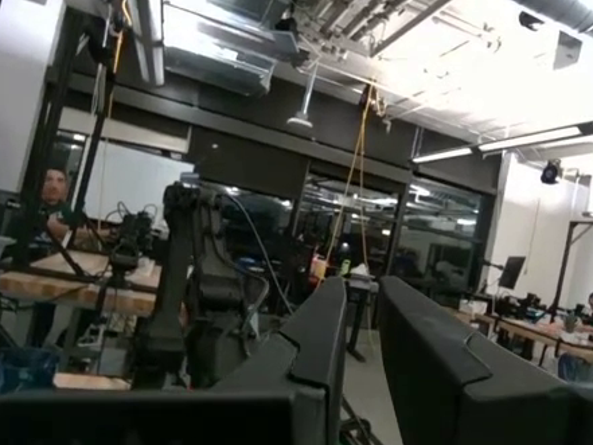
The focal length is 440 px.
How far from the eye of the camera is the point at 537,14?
5.951 feet

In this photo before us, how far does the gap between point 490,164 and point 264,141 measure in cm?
242.6

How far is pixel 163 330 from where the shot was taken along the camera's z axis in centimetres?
72.8

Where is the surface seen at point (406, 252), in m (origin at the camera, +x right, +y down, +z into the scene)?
(1.124, 0.299, 4.374)

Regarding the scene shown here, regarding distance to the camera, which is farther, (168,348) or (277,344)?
(168,348)

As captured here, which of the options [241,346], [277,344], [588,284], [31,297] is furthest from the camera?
[588,284]

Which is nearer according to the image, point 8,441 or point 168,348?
point 8,441

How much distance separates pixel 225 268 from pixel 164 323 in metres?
0.198

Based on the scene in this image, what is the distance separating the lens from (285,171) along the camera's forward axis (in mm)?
3923

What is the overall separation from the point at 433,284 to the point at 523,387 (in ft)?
15.153

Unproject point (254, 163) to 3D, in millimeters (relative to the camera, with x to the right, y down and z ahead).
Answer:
(-354, -517, 3866)

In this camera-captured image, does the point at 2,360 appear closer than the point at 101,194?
Yes

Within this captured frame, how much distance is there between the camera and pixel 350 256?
13.299 feet

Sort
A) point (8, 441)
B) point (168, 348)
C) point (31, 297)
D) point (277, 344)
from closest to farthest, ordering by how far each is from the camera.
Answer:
point (8, 441)
point (277, 344)
point (168, 348)
point (31, 297)

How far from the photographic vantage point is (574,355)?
250.8 centimetres

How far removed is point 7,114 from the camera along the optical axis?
11.602 feet

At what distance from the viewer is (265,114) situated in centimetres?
391.2

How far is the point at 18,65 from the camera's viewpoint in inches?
140.22

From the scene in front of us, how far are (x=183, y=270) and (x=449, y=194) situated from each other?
419.7cm

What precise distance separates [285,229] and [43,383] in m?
3.223

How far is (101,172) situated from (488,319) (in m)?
3.261

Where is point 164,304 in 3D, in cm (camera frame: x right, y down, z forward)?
(-21.4, 13.4, 73.5)

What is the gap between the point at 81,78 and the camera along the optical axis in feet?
12.135
